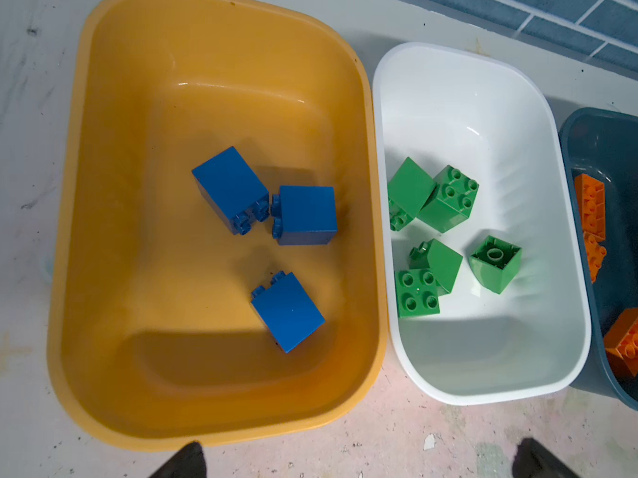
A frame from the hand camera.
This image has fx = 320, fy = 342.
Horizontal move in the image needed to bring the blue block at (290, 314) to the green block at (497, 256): right.
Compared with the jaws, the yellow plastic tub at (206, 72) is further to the left in the image.
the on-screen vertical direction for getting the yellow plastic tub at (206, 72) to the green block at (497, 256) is down
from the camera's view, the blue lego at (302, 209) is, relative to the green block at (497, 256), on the left.
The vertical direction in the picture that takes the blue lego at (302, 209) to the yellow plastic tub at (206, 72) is up.
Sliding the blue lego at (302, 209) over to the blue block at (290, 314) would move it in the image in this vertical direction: down.
